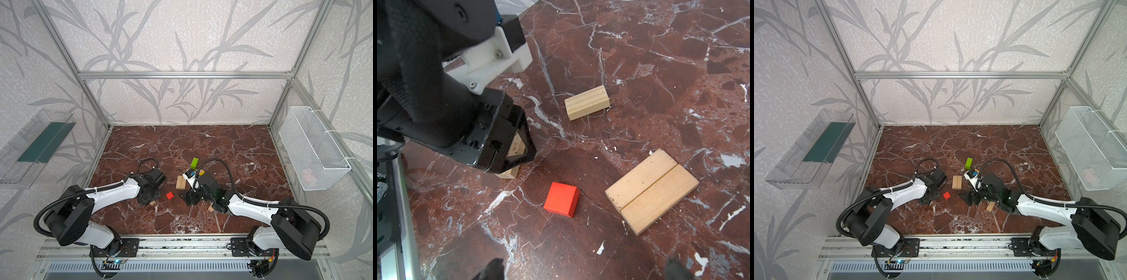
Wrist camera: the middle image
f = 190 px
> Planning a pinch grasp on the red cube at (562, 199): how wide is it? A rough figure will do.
I'd say 3cm.
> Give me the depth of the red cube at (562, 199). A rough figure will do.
Looks like 21cm.
